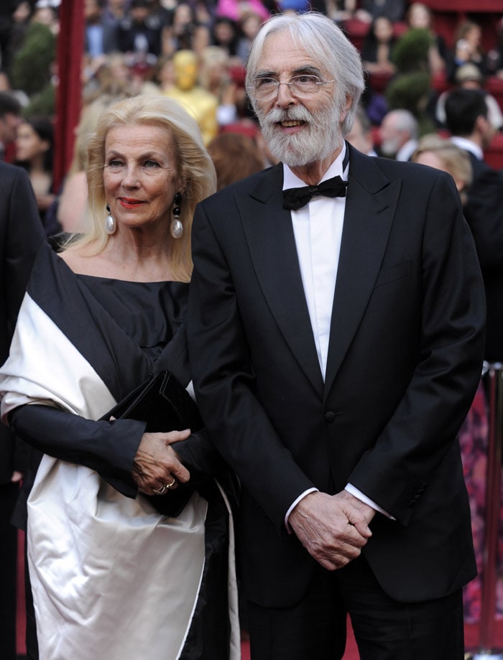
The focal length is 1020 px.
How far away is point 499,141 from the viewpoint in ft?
38.8

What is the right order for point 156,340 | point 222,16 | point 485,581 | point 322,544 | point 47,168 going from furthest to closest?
1. point 222,16
2. point 47,168
3. point 485,581
4. point 156,340
5. point 322,544

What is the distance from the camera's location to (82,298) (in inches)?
115

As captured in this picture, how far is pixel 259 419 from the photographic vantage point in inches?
104

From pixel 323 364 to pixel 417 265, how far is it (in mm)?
350

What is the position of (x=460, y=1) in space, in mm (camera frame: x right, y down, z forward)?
(3821, -6003, 18594)

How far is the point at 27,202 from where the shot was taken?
338 cm

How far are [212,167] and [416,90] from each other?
9555 mm

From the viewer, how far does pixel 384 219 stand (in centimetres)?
265

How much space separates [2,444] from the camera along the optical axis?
338 cm

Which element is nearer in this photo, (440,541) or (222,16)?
(440,541)

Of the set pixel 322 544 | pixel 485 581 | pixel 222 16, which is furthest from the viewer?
pixel 222 16

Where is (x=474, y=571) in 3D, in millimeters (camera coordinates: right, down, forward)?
(599, 649, 2738)

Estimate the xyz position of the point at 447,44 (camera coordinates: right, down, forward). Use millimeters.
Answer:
(3305, -4814, 17203)

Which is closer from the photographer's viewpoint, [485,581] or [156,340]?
[156,340]

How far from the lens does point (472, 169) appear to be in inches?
195

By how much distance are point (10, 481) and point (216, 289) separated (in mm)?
1186

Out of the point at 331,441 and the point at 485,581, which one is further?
the point at 485,581

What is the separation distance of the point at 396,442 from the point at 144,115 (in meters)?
1.28

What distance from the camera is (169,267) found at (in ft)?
10.5

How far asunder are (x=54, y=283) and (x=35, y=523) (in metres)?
0.68

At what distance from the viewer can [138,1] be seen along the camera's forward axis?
15.4 metres

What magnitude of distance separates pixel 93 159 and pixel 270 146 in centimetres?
74
